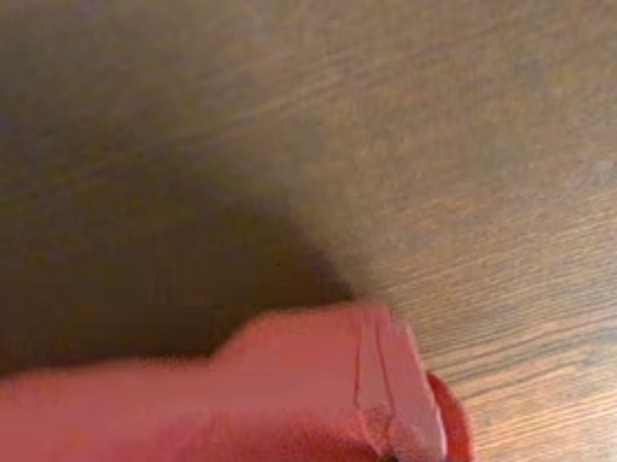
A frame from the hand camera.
[request] When you look at this picture and think about how far things are from the camera, which would you say is nearer, the spot at pixel x=115, y=229 or the spot at pixel x=607, y=188?
[reply] spot at pixel x=607, y=188
[request] how far the spot at pixel x=115, y=229 from the spot at pixel x=159, y=256
Measure in inches. No need to be exact. Number only.
[reply] 1
[request] Find out if the spot at pixel x=322, y=126 is farther than 7 inches from the camera
Reply YES or NO.
[reply] YES.
[request] What's the straight distance from the spot at pixel x=322, y=126 over to the spot at pixel x=607, y=188? Measure in inches. No need to be exact. Number only.
[reply] 6
[request] What's the distance to the spot at pixel x=344, y=49 from the camera position? Measure in inches. No need to be exact. Number only.
[reply] 15
[request] Need depth of the spot at pixel x=602, y=449 from the camera. Measure in inches. No need to be exact. Number only.
[reply] 14
